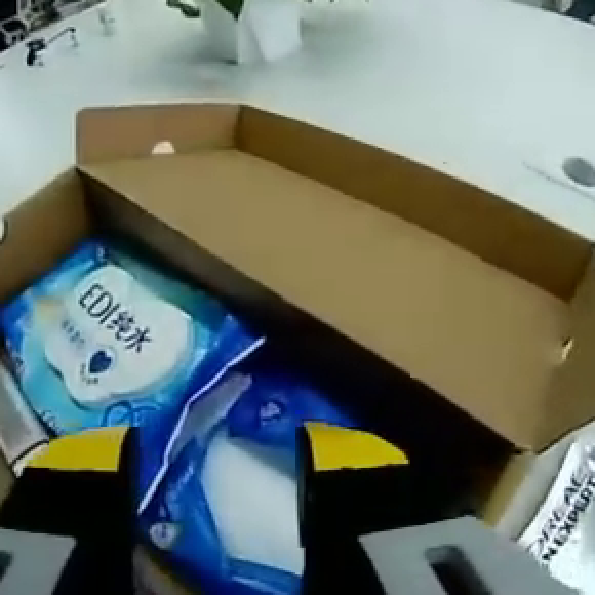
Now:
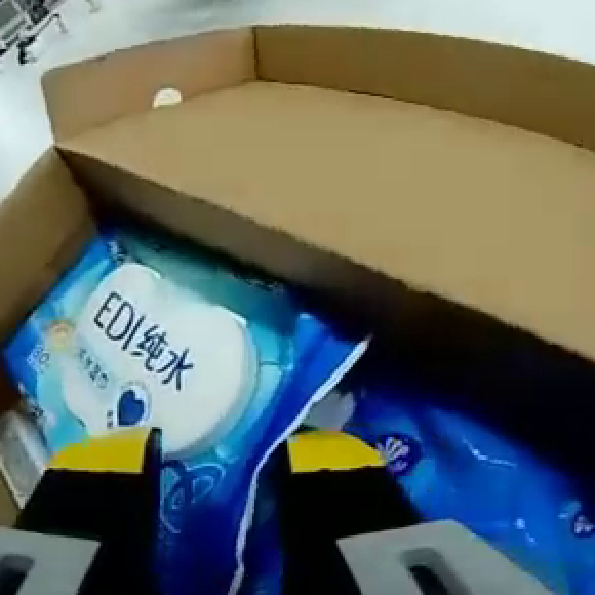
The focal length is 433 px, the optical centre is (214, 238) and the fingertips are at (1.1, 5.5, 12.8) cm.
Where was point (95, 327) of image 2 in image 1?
[79, 306]
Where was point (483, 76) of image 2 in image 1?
[406, 186]
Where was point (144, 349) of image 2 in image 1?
[116, 325]
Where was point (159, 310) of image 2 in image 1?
[130, 301]
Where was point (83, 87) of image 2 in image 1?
[105, 126]
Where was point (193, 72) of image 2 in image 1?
[188, 134]
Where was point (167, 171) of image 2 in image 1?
[157, 207]
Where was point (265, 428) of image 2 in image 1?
[190, 383]
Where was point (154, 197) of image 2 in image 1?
[143, 222]
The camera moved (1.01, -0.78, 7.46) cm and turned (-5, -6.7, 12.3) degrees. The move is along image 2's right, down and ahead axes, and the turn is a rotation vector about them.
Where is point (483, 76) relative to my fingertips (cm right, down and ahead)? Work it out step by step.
Same point in image 1: (406, 186)
Lens distortion: too large to triangulate
Depth ≈ 17.0 cm
Right of the camera ≈ 13.0 cm
Down from the camera ≈ -7.9 cm
From the fingertips = (right, down, depth) − fingertips = (13.0, -7.9, 17.0) − (1.1, 5.5, 12.8) = (11.9, -13.4, 4.2) cm
Is that point where the fingertips would close? no
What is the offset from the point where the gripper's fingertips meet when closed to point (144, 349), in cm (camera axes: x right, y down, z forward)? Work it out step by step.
Same point in image 1: (116, 325)
Lens distortion: small
With the camera's turn undone = (116, 325) rotated by (5, 6.7, -12.3) degrees = (185, 298)
Shift in y = 298 − 349 = -51 px
Pixels from centre = 298 − 238 = 60 px
Depth = (focal length × move down − pixels from centre × move ahead) / shift = (433 × (-0.78) − 60 × 7.46) / (-51) = (-337.74 − 447.6) / (-51) = -785.34 / (-51) = 15.4 cm
Right of the camera ≈ -2.6 cm
Down from the camera ≈ 4.1 cm
From the fingertips = (right, down, depth) − fingertips = (-2.6, 4.1, 15.4) − (1.1, 5.5, 12.8) = (-3.7, -1.4, 2.6) cm
Is that point where the fingertips would close? no
